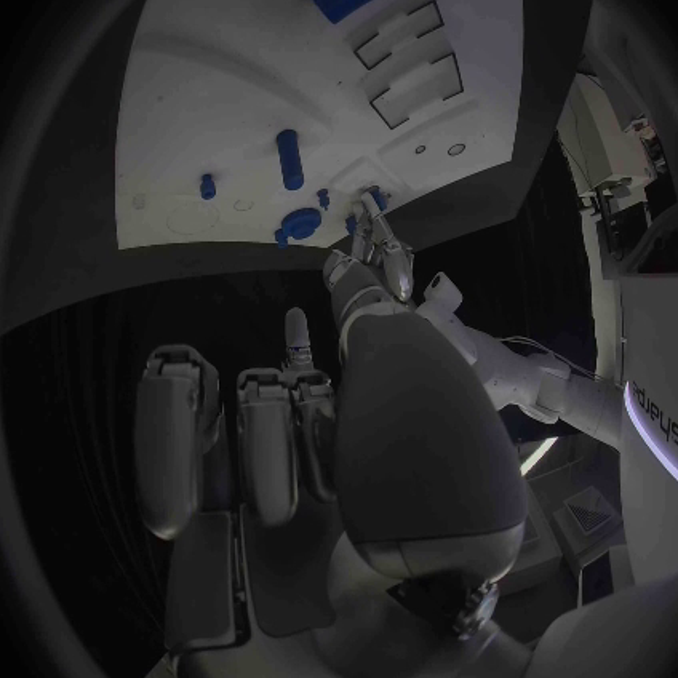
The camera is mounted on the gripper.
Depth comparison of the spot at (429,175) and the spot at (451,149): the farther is the spot at (429,175).
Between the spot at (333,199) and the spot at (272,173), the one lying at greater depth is the spot at (333,199).
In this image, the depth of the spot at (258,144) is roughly 141 mm.
